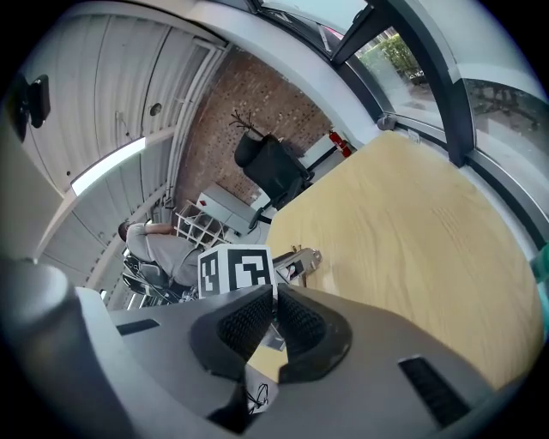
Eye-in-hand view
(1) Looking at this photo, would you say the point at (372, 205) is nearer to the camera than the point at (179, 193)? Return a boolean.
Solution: True
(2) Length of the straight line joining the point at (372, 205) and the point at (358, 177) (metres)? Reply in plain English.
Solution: It's about 0.12 meters.
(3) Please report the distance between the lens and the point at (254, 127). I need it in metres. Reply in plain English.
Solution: Roughly 2.16 meters from the viewpoint.
